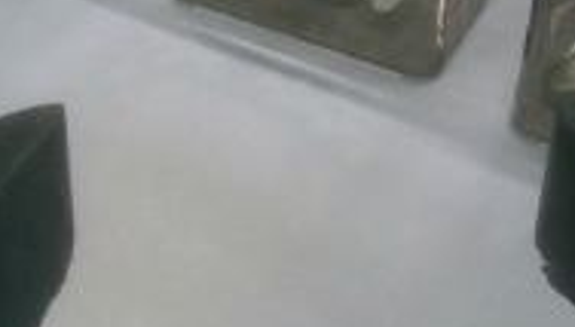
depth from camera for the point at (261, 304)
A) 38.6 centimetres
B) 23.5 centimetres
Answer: B) 23.5 centimetres
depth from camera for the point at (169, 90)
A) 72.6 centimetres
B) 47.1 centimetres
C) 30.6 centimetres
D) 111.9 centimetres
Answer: C) 30.6 centimetres
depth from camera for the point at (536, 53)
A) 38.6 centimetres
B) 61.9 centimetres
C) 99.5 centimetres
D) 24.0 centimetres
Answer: D) 24.0 centimetres
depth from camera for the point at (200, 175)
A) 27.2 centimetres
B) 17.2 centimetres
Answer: A) 27.2 centimetres
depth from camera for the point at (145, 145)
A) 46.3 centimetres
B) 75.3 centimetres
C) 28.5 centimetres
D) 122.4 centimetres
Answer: C) 28.5 centimetres
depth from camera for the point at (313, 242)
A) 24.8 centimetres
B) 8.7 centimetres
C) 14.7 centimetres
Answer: A) 24.8 centimetres
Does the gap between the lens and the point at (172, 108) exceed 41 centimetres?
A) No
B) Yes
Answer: A) No
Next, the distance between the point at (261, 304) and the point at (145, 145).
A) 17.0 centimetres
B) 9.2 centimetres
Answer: B) 9.2 centimetres
